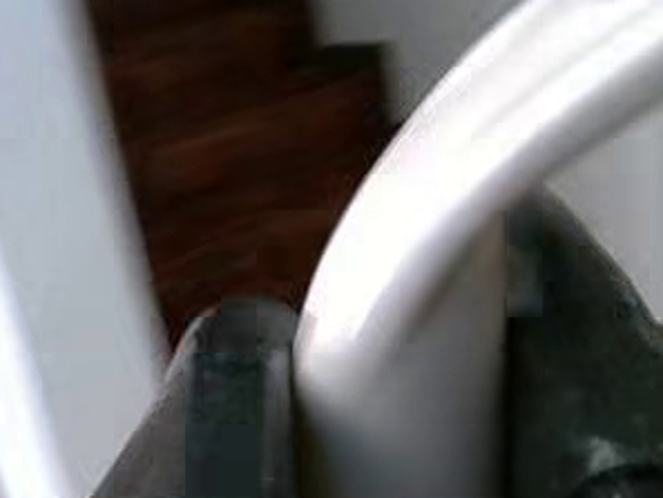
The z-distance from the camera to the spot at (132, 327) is 91.4 cm.
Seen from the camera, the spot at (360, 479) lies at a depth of 7.3 cm.
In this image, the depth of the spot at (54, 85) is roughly 83.3 cm.
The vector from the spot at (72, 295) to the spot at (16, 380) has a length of 11.8 cm.
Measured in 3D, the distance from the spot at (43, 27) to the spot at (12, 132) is 10.0 cm.
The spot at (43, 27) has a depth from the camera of 82.1 cm.
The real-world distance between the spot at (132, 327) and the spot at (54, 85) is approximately 25.1 cm.
